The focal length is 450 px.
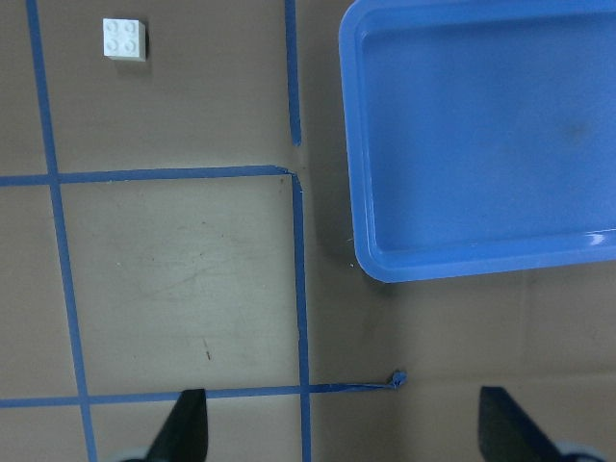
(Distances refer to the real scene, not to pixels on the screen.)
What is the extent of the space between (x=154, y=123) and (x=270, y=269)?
0.611 ft

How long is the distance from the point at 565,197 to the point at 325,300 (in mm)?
270

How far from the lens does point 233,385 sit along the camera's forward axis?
49.0cm

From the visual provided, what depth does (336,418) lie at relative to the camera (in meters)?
0.500

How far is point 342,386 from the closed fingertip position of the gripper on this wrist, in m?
0.352

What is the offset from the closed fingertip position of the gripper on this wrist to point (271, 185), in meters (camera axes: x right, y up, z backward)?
(-0.051, 0.106, -0.292)

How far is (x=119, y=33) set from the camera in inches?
16.04

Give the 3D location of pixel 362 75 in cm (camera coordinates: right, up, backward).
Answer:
(5.0, 15.3, -43.3)

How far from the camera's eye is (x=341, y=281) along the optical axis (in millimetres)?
472

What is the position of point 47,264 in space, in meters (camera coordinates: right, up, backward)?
(-0.271, -0.032, -0.460)

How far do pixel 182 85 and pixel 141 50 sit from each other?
4.6 cm

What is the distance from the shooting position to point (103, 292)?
46.7cm

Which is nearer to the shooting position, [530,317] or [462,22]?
[462,22]

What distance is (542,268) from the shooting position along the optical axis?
1.561ft

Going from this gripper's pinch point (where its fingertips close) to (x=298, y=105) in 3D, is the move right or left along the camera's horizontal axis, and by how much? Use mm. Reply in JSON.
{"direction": "left", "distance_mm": 24}

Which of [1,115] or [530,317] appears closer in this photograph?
[1,115]

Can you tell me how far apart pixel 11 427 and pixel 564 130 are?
2.196ft

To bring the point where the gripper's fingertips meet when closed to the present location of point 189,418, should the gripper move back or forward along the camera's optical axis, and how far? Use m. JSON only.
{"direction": "back", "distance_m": 0.035}

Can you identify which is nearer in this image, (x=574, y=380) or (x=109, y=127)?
(x=109, y=127)

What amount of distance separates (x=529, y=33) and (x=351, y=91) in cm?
18.8

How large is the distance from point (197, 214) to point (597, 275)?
429mm

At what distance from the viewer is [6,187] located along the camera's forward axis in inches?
17.52

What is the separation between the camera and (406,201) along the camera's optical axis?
45.7 cm

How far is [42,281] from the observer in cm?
46.3

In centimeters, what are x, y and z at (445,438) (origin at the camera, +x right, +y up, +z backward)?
(15.4, -23.5, -50.9)
